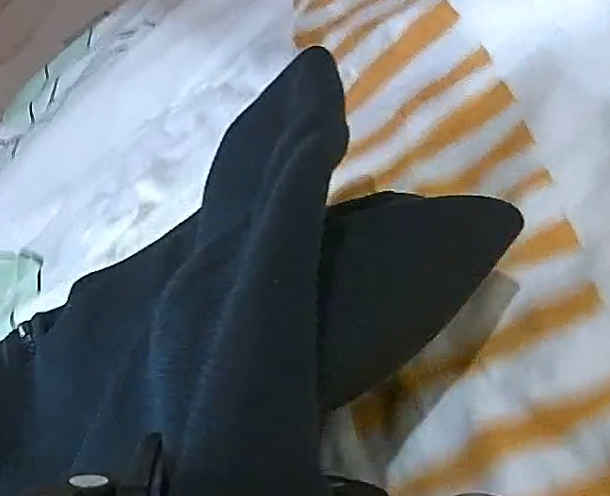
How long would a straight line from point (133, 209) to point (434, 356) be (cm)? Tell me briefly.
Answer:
That's roughly 27.9 centimetres.
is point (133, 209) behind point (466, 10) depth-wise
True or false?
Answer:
true
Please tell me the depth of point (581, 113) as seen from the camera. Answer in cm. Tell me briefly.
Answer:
Around 23.4 centimetres.
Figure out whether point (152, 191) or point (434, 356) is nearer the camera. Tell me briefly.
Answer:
Closer: point (434, 356)
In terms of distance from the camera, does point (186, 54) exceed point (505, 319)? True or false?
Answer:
true
